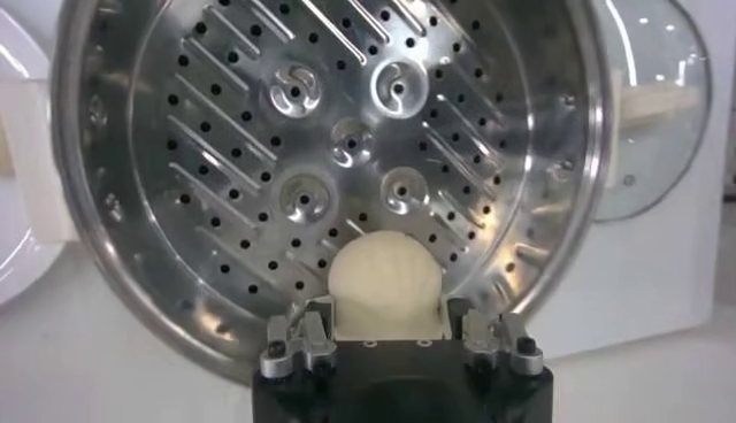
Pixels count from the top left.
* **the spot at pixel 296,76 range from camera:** 25.1 cm.
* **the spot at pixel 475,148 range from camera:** 28.5 cm.
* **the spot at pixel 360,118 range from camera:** 26.5 cm.
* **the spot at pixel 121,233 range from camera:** 19.8 cm.
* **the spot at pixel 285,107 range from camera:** 25.3 cm.
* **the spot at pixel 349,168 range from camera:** 26.9 cm.
